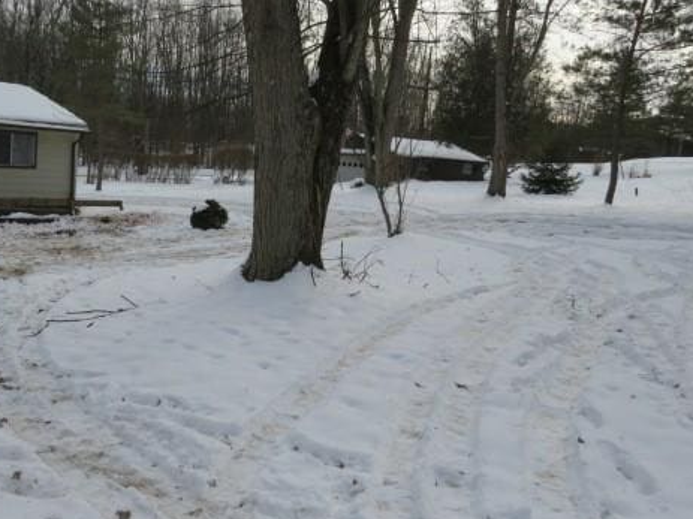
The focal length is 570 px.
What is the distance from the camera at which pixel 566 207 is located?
18.0 m

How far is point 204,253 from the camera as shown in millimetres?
10025

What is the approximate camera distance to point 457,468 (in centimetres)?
318

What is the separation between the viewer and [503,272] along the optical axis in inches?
323

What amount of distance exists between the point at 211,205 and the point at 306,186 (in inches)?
319

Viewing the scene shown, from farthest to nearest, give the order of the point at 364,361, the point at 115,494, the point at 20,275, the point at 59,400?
the point at 20,275
the point at 364,361
the point at 59,400
the point at 115,494

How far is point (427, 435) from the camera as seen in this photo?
3.52m

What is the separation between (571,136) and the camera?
31.6 meters

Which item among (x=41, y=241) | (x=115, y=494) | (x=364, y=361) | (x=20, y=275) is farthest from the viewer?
(x=41, y=241)

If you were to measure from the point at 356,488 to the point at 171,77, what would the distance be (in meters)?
5.73

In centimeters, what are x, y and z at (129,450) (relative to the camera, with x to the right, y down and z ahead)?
(-123, 108, 323)

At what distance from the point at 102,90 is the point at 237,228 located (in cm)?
1354

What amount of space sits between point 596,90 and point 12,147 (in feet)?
61.4

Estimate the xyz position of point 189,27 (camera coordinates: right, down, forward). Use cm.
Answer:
(-224, -331, 787)

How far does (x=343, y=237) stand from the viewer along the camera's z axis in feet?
37.6

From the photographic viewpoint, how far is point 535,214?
15412 mm

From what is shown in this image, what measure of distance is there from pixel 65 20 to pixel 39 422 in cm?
2863

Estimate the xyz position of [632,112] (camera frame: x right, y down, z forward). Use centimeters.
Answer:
(1023, -529, 2089)

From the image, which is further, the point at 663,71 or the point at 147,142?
the point at 147,142

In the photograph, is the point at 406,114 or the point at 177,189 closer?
the point at 406,114

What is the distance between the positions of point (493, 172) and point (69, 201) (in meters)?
14.2

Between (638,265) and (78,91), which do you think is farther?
(78,91)

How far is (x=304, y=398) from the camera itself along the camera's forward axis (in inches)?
154
